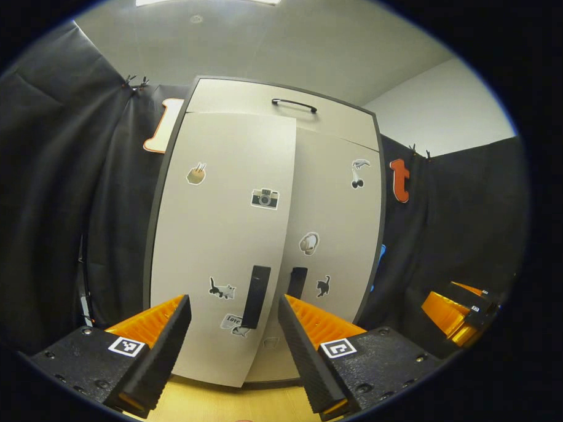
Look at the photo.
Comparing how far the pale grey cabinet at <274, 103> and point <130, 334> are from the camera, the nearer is point <130, 334>.
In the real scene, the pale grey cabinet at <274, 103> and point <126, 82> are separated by 837 millimetres, point to point.
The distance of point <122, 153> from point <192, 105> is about 526 millimetres.
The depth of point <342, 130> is 458 millimetres.
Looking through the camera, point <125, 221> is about 597 millimetres away.
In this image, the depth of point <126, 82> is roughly 522 millimetres.
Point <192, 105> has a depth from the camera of 357 millimetres.
